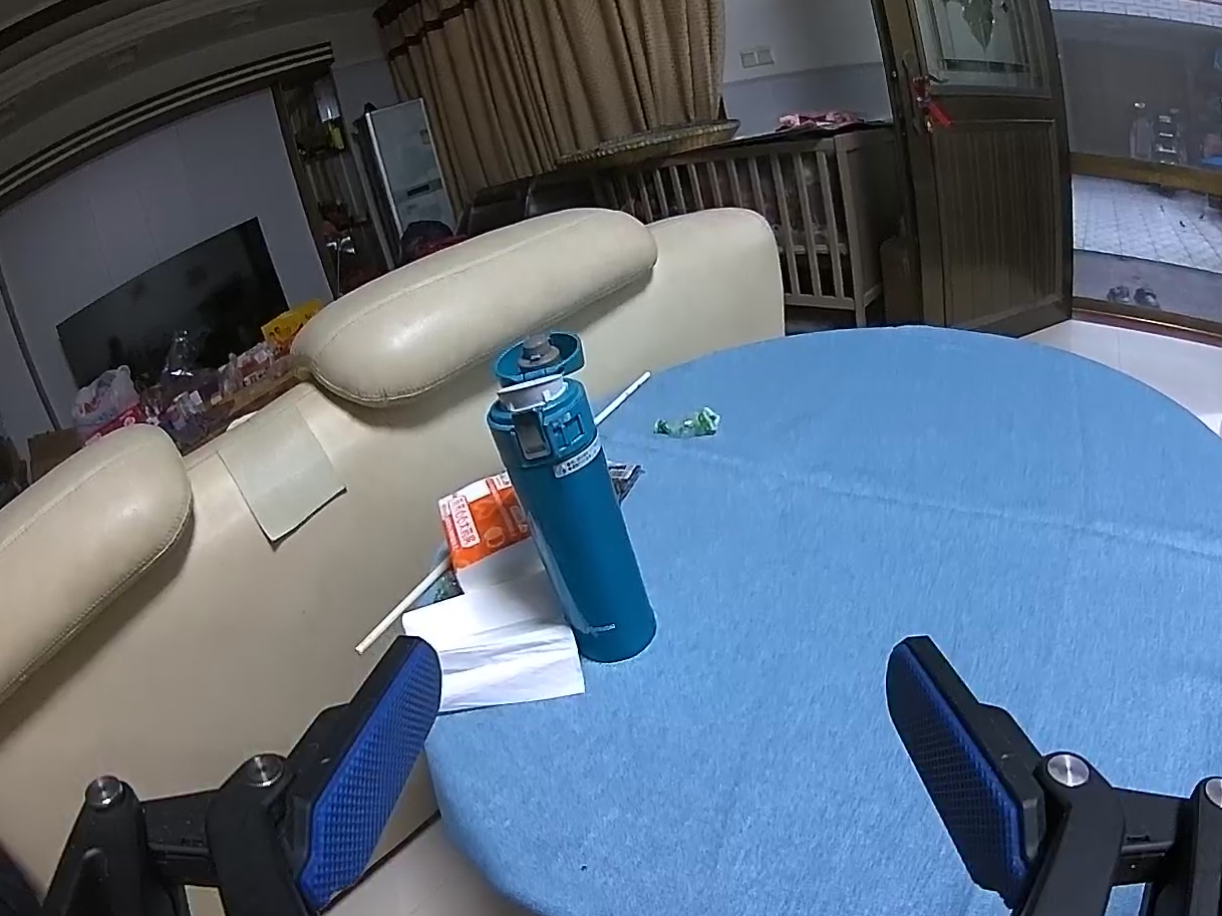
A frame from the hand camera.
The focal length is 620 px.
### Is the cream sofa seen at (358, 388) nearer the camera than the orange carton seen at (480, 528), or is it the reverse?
orange carton

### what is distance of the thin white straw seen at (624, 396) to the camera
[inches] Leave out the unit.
33.4

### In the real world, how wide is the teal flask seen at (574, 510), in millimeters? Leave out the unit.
60

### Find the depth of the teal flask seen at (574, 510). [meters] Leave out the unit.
0.383

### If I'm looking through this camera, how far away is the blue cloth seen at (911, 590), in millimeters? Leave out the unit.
444

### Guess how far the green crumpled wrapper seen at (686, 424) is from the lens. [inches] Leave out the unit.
28.8

